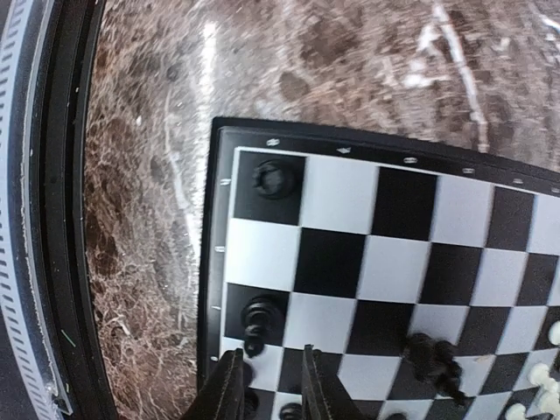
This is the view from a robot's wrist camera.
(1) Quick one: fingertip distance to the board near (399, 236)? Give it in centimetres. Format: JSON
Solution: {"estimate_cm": 7.9}
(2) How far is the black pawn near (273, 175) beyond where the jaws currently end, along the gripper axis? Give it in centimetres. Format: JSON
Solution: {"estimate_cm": 5.8}
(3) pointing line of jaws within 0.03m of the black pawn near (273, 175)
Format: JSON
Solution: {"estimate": false}
